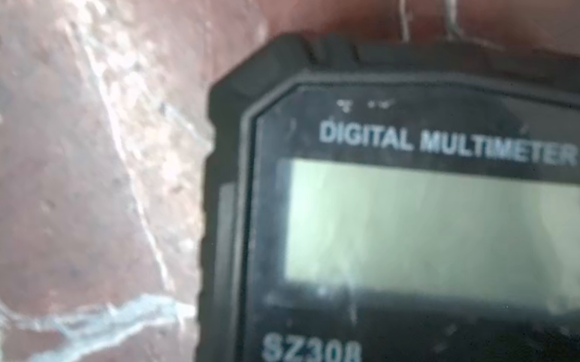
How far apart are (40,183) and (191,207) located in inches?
1.10

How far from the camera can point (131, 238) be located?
0.366ft

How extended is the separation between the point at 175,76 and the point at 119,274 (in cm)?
4.1

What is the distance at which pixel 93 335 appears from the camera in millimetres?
121

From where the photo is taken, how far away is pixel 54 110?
0.337ft

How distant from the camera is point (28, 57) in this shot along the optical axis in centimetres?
9.9

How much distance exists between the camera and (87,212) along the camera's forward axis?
0.110 metres

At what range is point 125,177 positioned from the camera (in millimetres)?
106

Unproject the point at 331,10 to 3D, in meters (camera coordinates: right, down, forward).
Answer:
(0.008, -0.029, 0.089)

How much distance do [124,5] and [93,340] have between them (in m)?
0.066

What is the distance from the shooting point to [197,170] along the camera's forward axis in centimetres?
10.4

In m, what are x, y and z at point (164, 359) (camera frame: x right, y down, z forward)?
(-0.025, 0.034, 0.122)

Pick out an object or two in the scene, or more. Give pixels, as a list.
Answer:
- black multimeter (432,277)

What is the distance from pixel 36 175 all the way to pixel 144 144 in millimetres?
21

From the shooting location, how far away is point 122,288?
116 millimetres
